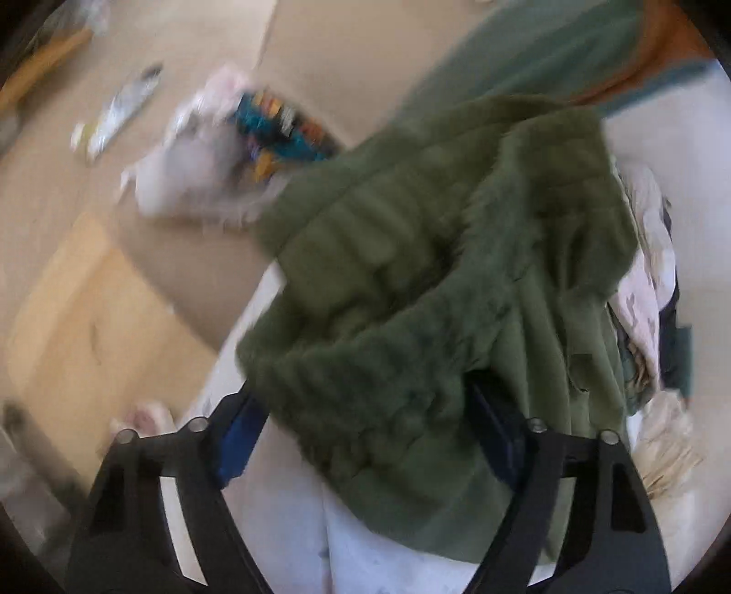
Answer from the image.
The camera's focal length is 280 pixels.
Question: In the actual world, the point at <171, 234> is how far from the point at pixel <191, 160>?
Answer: 15.4 cm

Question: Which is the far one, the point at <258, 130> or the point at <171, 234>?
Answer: The point at <171, 234>

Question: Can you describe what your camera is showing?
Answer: A rumpled green garment lies on a white surface in front of two dark gripper fingers, with more fabric on the right and assorted items on the left.

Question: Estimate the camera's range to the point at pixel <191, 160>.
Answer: 37.7 cm

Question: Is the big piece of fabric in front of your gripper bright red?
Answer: No, it's dark green.

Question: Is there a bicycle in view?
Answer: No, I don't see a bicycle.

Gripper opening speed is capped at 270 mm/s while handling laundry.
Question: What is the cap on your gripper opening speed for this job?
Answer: 270 mm/s

